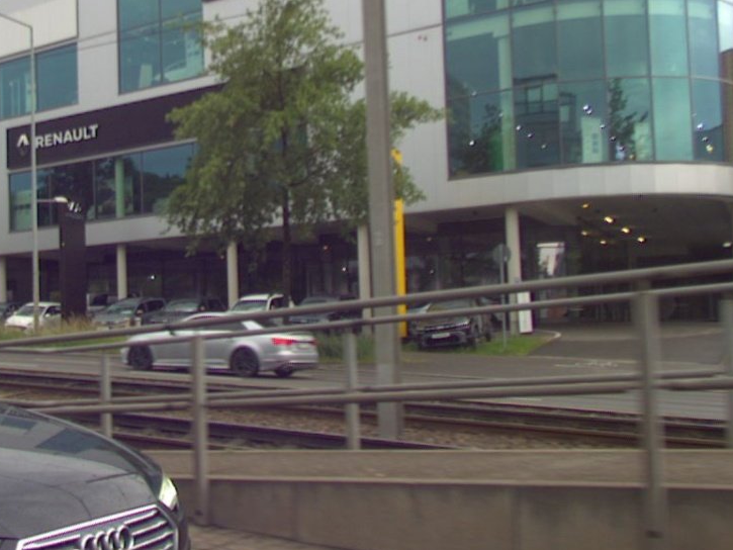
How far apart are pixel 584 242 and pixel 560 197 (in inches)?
773

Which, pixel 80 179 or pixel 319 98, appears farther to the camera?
pixel 80 179

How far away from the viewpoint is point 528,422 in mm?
13477

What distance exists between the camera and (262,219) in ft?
98.2

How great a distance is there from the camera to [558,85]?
3691 centimetres

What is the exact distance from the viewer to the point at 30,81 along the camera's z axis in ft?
113

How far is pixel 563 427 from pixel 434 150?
85.2 ft

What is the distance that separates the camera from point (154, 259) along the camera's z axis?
5501 centimetres

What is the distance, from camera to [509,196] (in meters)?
37.3

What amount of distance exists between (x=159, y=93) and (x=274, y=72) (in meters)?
17.7

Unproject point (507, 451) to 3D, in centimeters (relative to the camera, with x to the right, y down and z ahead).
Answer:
(137, 175, 1098)

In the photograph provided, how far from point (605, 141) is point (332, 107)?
40.3ft

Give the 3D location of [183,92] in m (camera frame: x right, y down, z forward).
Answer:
(-7.83, -7.72, 43.32)

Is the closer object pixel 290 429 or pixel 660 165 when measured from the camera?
pixel 290 429

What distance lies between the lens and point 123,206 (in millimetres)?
56934

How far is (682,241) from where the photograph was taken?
63.3 metres

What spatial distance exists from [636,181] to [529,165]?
11.0 feet

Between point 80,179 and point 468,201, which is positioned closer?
point 468,201

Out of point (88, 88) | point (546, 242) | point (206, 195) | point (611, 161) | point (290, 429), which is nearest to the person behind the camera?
point (290, 429)

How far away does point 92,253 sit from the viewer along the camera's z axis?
52.9m

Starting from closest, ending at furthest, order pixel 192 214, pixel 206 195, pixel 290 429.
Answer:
pixel 290 429 → pixel 206 195 → pixel 192 214

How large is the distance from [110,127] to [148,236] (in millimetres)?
5361

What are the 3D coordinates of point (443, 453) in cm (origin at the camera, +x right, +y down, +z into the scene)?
(69, 166, 1012)
